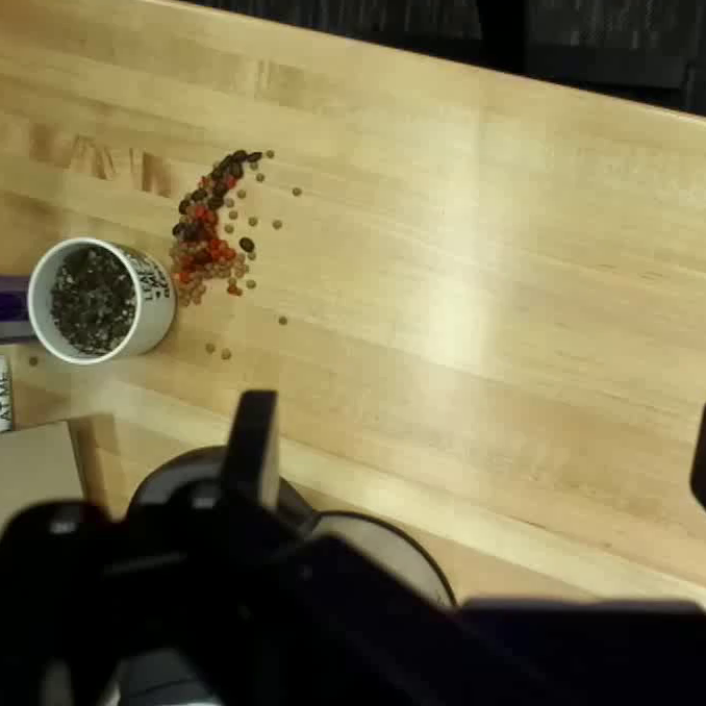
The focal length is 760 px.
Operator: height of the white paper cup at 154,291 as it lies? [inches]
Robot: 2.2
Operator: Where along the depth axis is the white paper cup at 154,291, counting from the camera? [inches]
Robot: 19.5
